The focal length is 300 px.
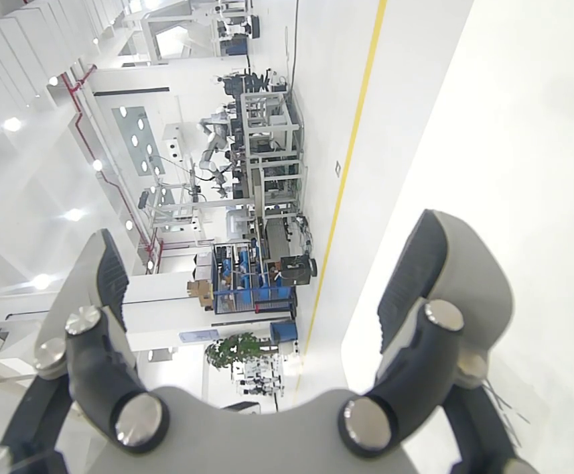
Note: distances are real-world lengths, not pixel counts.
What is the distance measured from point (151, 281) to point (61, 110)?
351.2 centimetres

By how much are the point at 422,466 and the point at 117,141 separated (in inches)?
282.91

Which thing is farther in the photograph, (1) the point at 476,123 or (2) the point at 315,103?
(2) the point at 315,103

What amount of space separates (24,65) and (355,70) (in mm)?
4130

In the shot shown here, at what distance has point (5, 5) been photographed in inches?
145.12

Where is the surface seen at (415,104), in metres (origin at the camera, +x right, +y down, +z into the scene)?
(0.650, -0.689, 1.549)

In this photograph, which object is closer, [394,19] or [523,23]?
[523,23]

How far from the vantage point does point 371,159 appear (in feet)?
7.069

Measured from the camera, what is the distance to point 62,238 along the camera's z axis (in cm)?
489.9

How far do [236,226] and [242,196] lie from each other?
529 millimetres

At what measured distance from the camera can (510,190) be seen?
28.0 cm

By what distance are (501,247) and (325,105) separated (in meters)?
2.926

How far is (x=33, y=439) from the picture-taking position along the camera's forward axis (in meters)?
0.064

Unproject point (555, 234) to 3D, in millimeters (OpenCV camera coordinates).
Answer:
(200, -4, 249)

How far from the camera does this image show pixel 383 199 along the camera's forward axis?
6.761 ft

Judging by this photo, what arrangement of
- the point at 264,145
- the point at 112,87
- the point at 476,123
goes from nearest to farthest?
the point at 476,123, the point at 264,145, the point at 112,87

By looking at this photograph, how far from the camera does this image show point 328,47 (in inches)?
101.48

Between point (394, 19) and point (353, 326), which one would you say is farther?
point (394, 19)

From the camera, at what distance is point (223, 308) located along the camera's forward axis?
5519mm

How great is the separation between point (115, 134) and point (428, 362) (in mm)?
7352

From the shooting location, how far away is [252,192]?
4122 mm

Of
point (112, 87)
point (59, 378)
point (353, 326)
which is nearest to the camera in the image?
point (59, 378)

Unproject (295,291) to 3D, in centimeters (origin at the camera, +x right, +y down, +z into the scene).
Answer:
(11.7, 98.7, 574.1)
